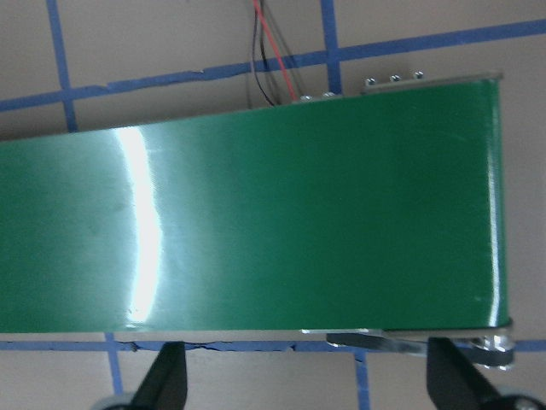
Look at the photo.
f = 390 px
**Question:** Between the spot at pixel [455, 202] and the spot at pixel [56, 359], which is nearer the lens?
**Answer:** spot at pixel [455, 202]

**Question:** Between the spot at pixel [322, 250] and the spot at pixel [37, 384], which is nearer the lens?
**Answer:** spot at pixel [322, 250]

**Question:** Between the spot at pixel [451, 195] and the spot at pixel [466, 35], which is nearer the lens?
**Answer:** spot at pixel [451, 195]

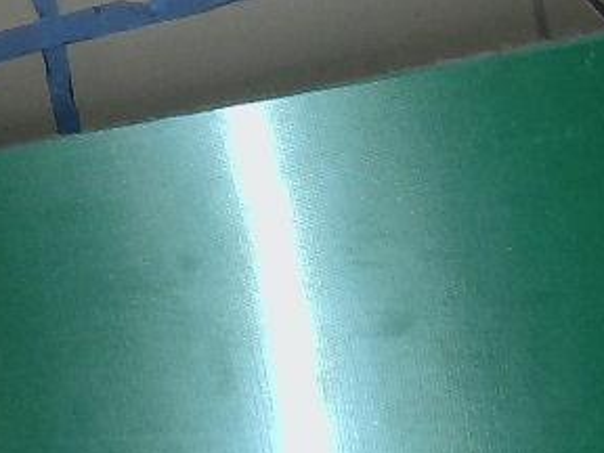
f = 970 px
**Question:** Between the spot at pixel [271, 13] and the spot at pixel [414, 303], which is nearer the lens?
**Answer:** spot at pixel [414, 303]

**Question:** Between the spot at pixel [93, 382] and the spot at pixel [569, 279], which is nearer the lens?
**Answer:** spot at pixel [569, 279]

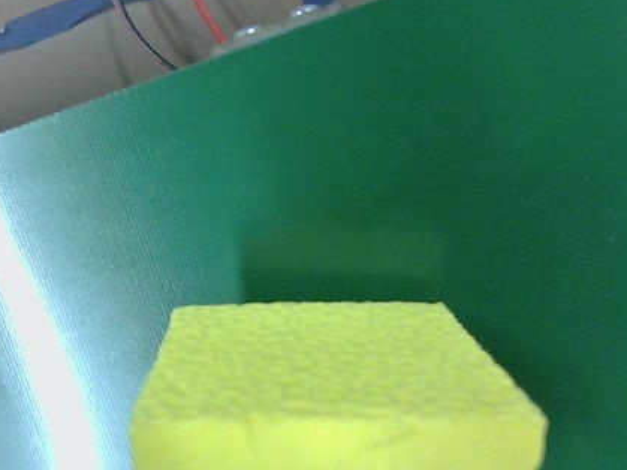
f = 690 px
**Question:** Between the spot at pixel [352, 353] and the spot at pixel [602, 126], which is nearer the lens?
**Answer:** spot at pixel [352, 353]

